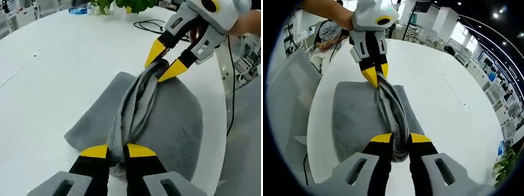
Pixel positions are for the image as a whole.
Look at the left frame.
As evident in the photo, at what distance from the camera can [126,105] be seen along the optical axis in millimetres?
148

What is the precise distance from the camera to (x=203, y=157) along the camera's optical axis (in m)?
0.181

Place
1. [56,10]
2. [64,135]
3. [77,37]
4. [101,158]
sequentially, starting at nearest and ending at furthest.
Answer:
1. [101,158]
2. [64,135]
3. [77,37]
4. [56,10]

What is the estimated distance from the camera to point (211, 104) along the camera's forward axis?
0.268 metres

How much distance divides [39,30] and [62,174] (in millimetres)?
706

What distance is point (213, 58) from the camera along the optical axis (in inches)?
18.16

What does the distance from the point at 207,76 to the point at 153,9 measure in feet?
3.695

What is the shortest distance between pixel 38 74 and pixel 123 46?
0.276 m

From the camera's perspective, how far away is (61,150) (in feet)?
0.509

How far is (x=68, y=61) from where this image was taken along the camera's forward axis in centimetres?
28.6

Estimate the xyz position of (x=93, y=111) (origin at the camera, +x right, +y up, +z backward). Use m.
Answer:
(-0.063, -0.024, -0.194)

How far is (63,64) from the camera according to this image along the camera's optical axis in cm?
27.7

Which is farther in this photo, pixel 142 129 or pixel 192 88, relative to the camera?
pixel 192 88

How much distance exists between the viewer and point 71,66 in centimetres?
27.6

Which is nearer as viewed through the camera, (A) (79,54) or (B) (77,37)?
(A) (79,54)

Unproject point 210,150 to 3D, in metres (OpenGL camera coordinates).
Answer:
(0.167, -0.111, -0.190)

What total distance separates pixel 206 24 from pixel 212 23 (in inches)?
0.75

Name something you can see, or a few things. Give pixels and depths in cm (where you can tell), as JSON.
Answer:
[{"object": "black cable", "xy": [151, 25]}, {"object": "grey chair", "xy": [259, 145]}, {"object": "white table", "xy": [24, 99], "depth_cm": 19.0}, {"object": "grey towel", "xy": [171, 122]}]
